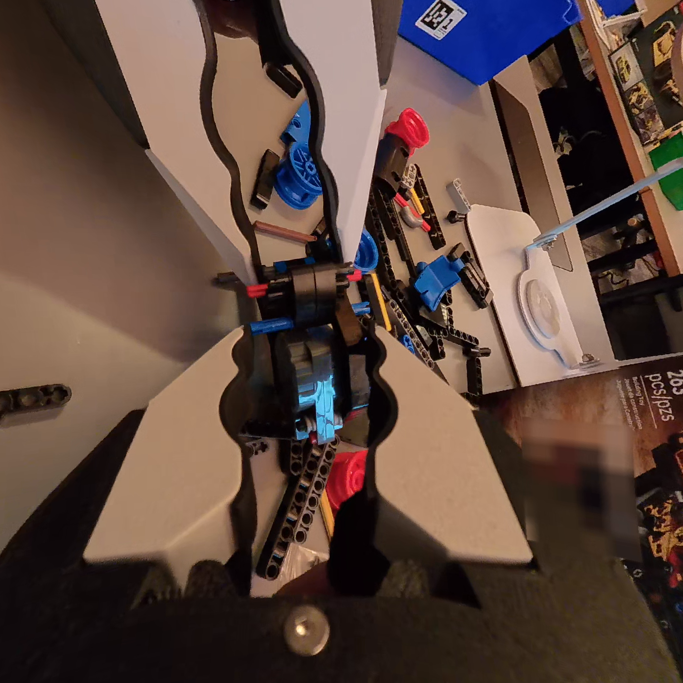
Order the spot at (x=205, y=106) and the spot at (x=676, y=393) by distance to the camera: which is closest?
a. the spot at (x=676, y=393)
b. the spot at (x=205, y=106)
b
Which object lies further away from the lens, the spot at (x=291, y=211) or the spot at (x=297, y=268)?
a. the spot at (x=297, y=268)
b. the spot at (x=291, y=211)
b
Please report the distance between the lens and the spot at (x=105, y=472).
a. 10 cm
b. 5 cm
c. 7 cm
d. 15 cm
c
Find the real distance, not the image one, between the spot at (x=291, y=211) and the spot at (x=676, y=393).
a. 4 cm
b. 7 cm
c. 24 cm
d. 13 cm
c
